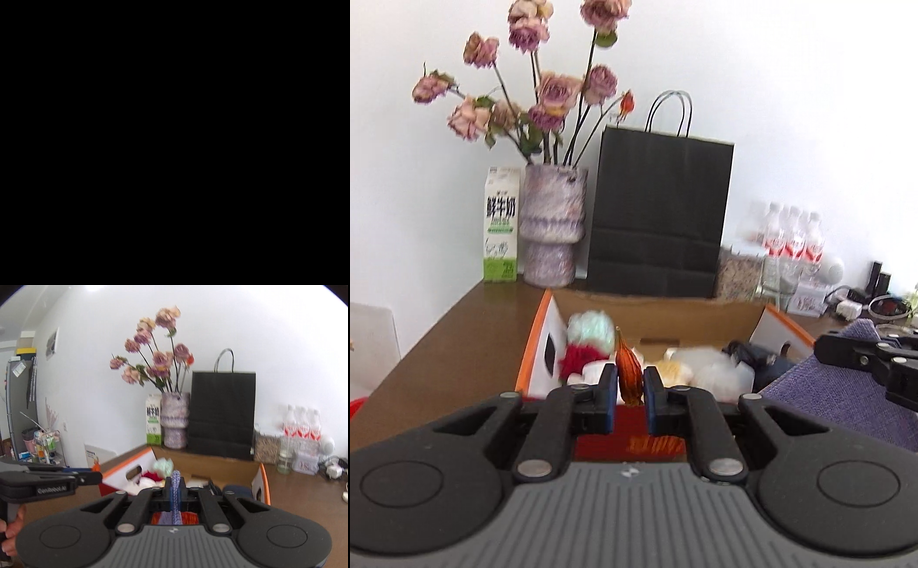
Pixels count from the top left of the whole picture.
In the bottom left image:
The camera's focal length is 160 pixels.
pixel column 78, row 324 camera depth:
97 cm
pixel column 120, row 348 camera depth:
84 cm
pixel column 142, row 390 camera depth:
84 cm
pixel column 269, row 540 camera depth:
4 cm
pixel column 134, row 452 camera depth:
66 cm
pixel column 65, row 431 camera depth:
139 cm
